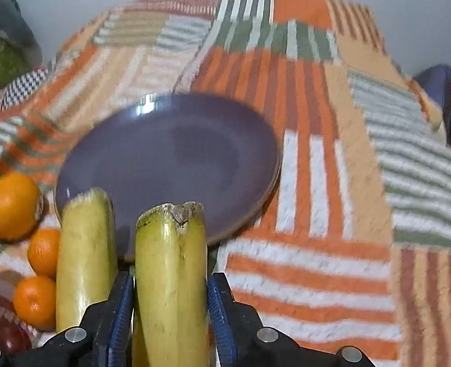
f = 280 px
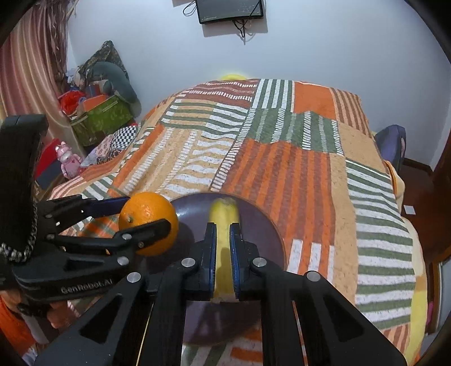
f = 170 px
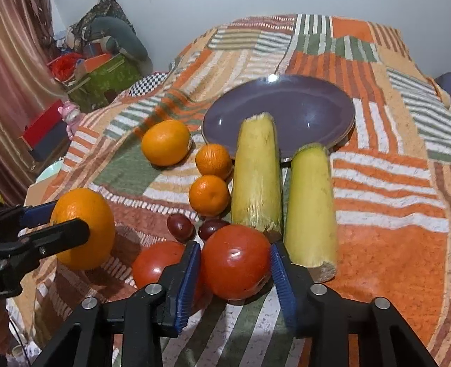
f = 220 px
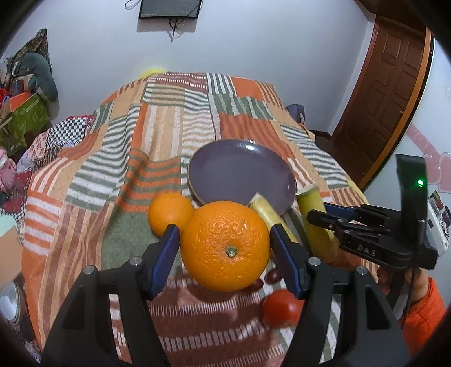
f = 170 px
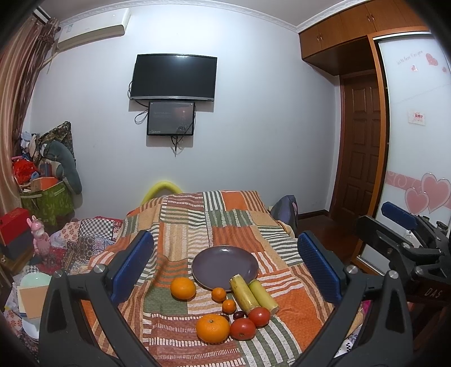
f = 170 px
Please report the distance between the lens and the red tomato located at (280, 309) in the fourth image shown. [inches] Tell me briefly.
Close to 5.1 in.
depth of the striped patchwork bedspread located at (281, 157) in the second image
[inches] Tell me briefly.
11.0 in or so.
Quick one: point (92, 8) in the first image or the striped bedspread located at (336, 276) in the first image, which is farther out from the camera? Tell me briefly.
Point (92, 8) in the first image is the more distant one.
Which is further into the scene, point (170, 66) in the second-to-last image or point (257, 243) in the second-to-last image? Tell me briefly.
The farther one is point (170, 66) in the second-to-last image.
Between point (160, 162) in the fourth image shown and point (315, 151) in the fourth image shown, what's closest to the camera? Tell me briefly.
The nearer one is point (160, 162) in the fourth image shown.
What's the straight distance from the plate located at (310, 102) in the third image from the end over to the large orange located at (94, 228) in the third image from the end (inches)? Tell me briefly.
The distance is about 10.8 in.
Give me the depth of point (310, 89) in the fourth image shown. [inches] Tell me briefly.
The depth is 57.6 in.
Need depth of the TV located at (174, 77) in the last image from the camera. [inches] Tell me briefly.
Around 47.9 in.
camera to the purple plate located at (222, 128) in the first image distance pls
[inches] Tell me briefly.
Maybe 10.1 in.
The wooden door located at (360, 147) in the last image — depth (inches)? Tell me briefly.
The camera is 62.8 in from the wooden door located at (360, 147) in the last image.
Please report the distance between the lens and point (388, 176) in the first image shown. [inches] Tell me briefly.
Roughly 8.6 in from the viewpoint.
